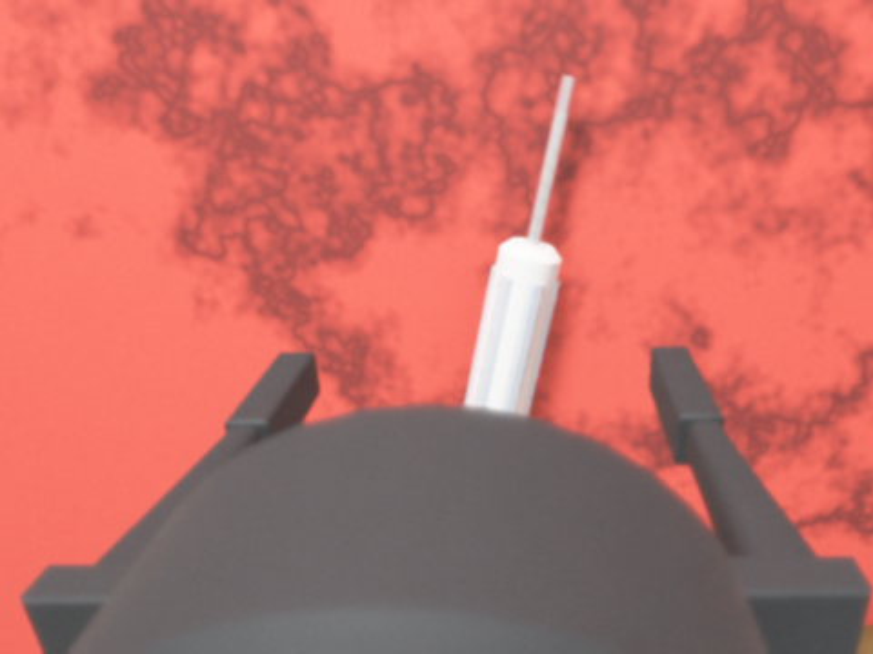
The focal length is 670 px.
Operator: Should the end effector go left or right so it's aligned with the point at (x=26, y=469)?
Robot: left
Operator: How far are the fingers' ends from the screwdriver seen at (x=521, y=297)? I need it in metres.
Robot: ~0.071 metres
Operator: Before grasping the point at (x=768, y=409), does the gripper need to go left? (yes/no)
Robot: no
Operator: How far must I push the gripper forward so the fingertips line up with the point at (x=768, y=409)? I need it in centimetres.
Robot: ~8.5 centimetres
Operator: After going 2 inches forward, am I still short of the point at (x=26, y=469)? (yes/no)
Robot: yes
